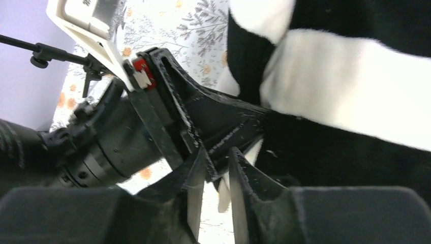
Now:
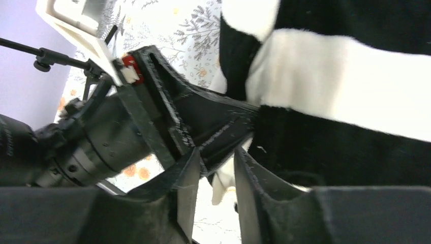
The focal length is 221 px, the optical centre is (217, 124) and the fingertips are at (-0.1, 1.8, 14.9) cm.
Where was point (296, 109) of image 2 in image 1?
[308, 118]
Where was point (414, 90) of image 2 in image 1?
out of view
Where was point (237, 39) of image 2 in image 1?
[248, 41]
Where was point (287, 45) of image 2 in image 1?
[303, 48]
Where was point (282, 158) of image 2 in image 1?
[292, 167]
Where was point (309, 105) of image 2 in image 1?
[324, 114]
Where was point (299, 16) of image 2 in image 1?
[317, 15]
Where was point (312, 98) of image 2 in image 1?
[327, 107]
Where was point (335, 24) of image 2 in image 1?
[357, 25]
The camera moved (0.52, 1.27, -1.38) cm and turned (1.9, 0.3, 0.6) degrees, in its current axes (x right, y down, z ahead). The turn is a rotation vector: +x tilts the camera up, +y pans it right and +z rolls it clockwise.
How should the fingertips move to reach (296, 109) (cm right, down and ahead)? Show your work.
In image 1: (308, 118)
Lens distortion: small, but the point shifts too little to triangulate reliably
Depth ≈ 18.1 cm
Right of the camera = (x - centre x) × depth / focal length = (296 - 217) × 18.1 / 221 = 6.5 cm
Down from the camera = (y - centre y) × depth / focal length = (109 - 124) × 18.1 / 221 = -1.2 cm
Offset = (right, down, depth) - fingertips = (6.5, -1.2, 18.1) - (-0.1, 1.8, 14.9) = (6.6, -3.0, 3.2) cm
Between the fingers? no
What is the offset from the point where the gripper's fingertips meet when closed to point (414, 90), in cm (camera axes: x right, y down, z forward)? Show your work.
In image 1: out of view, so can't triangulate
Depth ≈ 15.6 cm
Right of the camera ≈ 14.2 cm
Down from the camera ≈ -2.5 cm
Offset = (right, down, depth) - fingertips = (14.2, -2.5, 15.6) - (-0.1, 1.8, 14.9) = (14.3, -4.3, 0.7) cm
Between the fingers? no
